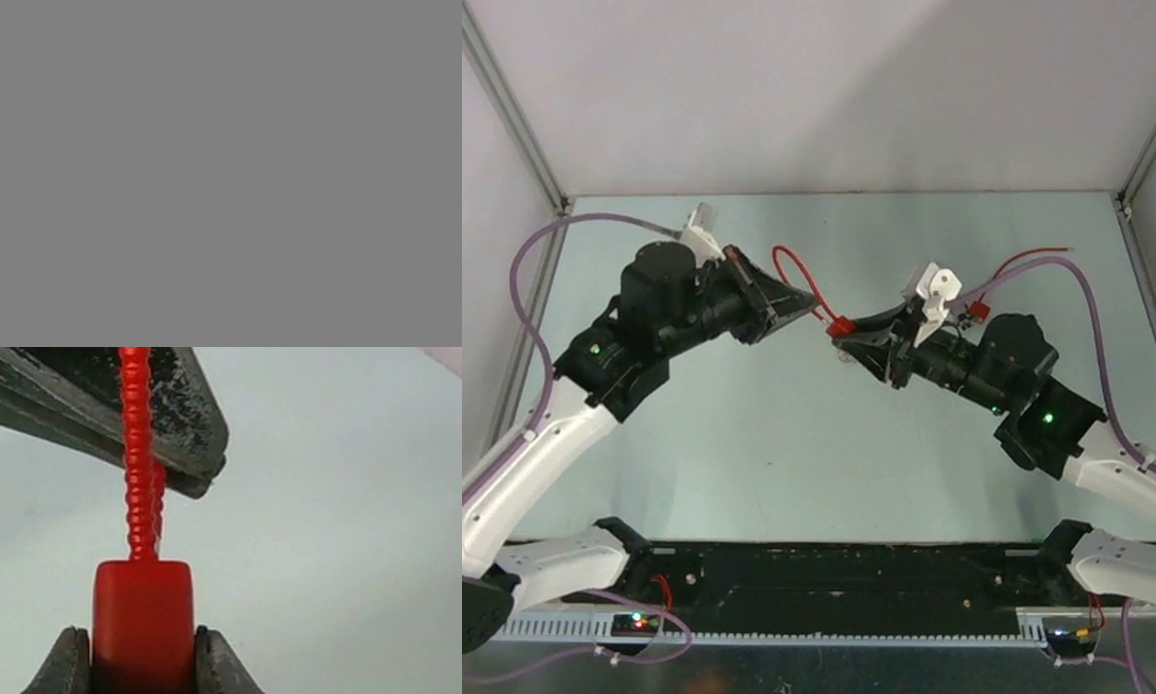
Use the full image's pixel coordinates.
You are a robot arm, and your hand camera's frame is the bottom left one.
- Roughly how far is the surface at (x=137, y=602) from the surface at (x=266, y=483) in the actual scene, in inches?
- 20.9 inches.
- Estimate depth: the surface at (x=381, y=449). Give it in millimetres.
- 697 millimetres.
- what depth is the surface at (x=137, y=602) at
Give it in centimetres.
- 12.6 centimetres.
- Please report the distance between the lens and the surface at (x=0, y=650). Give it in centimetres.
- 50.7 centimetres.
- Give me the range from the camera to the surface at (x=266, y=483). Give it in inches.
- 25.7 inches.
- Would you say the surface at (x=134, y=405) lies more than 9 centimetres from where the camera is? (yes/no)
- Yes.
